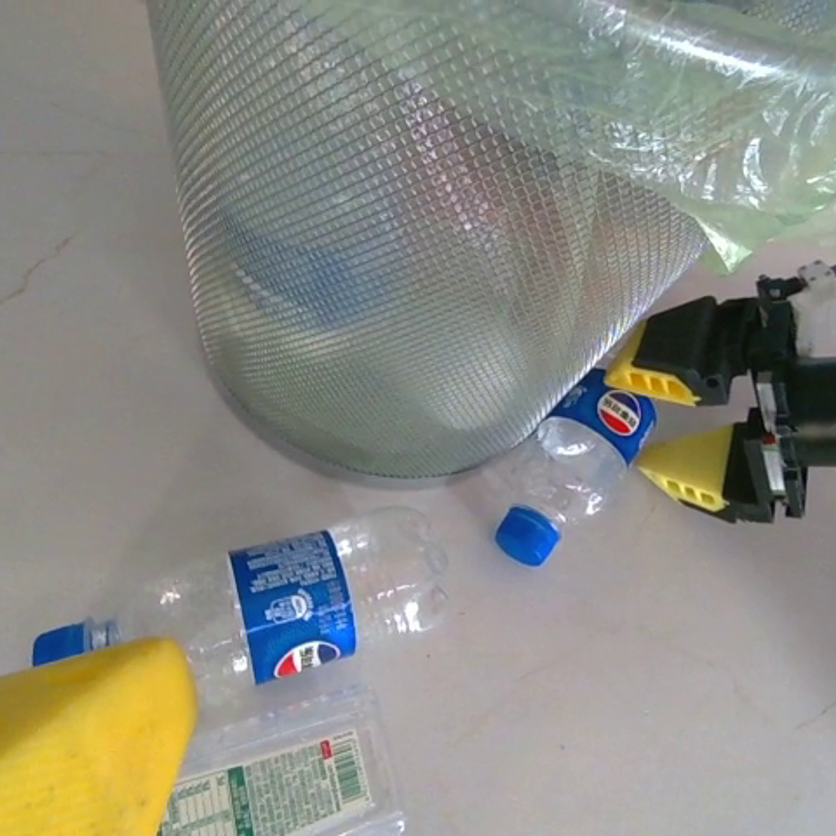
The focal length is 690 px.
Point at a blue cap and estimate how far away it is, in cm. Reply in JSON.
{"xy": [528, 535], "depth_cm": 35.4}
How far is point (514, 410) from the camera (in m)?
0.316
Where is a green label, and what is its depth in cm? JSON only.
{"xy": [277, 786], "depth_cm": 23.4}
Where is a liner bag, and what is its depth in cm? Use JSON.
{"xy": [798, 124], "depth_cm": 16.5}
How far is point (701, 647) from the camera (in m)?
0.391
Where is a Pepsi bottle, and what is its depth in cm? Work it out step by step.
Position in the image: (296, 600)
Opposite edges: (219, 556), (267, 682)
Size in pixels = √((267 − 219)² + (682 − 556)²) = 135 px
True size ≈ 5.3 cm
Depth = focal length × true size ÷ size in pixels = 690 × 5.3 ÷ 135 = 27.1 cm
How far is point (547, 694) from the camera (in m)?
0.346
